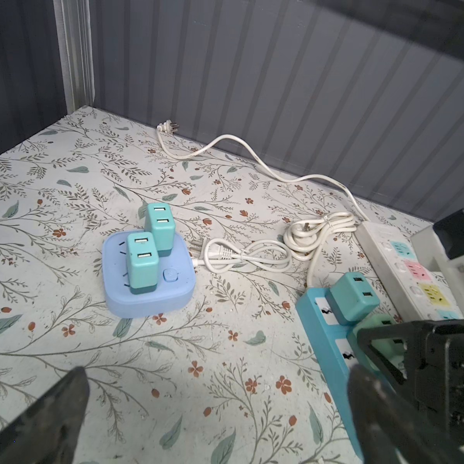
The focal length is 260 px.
Of the white power strip located at (x=422, y=297) and the teal power strip located at (x=326, y=332), how many sit further right in the photo than the teal power strip located at (x=326, y=332): one or none? Answer: One
A vertical line starts at the photo's centre and slides sideways. To cross the white power strip located at (x=422, y=297) before reaching a side edge, which way should it slide, left or right? Answer: Right
For a narrow frame that holds only half the photo, right or left, which half should go in so the teal power strip located at (x=326, y=332) is excluded? Answer: Left
